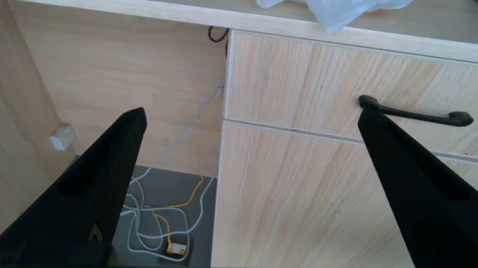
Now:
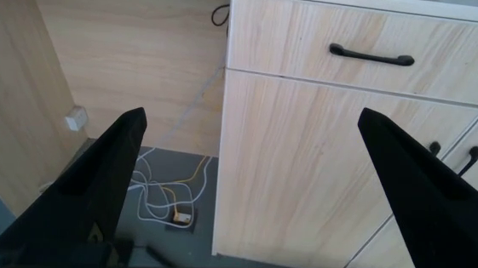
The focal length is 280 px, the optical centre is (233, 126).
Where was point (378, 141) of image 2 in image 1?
on the gripper
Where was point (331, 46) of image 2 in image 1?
[362, 99]
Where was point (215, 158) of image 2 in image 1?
[214, 180]
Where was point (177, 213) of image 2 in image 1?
[171, 244]
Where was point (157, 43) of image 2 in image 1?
[148, 60]
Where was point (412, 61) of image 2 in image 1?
[470, 121]
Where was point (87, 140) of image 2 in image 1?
[76, 158]
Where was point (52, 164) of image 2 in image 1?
[35, 188]
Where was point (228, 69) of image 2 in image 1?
[226, 118]
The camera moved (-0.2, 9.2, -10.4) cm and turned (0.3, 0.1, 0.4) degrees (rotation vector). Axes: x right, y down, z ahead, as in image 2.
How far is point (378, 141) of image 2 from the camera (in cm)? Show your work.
In image 1: it moves with the camera, so can't triangulate
Estimated depth: about 11.6 cm
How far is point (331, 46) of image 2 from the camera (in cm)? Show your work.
In image 1: (362, 99)
Lens distortion: small
Without the rotation = (362, 99) rotated by (-0.3, -0.1, -0.4) degrees = (361, 100)
Shift in y = 100 - 46 = 54 px
Pixels from centre = 100 - 126 = -26 px
Depth = (focal length * move down - pixels from centre * move ahead) / shift = (280 * 9.2 - (-26) * (-10.4)) / 54 = (2576 - 270.4) / 54 = 2305.6 / 54 = 42.7 cm
